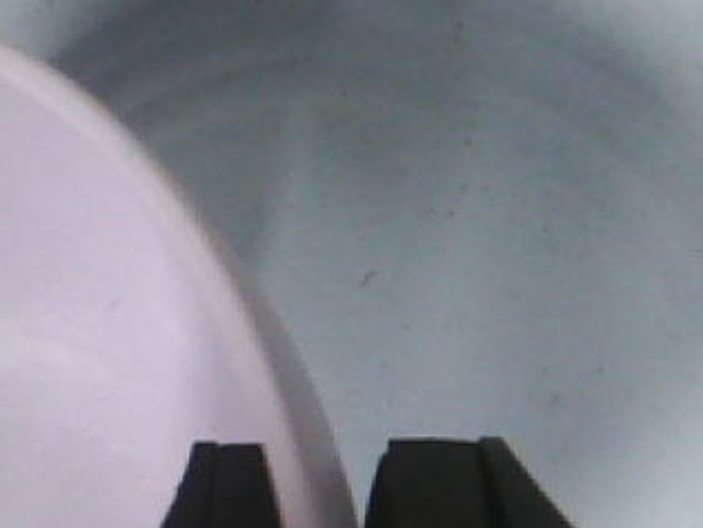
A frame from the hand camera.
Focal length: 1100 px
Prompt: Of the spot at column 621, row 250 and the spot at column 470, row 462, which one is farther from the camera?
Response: spot at column 621, row 250

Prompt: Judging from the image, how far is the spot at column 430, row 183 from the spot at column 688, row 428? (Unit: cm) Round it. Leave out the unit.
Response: 6

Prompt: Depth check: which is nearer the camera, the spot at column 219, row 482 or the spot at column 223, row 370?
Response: spot at column 219, row 482

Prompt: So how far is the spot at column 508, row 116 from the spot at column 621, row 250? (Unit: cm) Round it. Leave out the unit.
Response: 3

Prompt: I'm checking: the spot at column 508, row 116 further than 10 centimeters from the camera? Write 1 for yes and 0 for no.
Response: 1

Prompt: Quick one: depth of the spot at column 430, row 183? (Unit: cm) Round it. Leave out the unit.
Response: 18

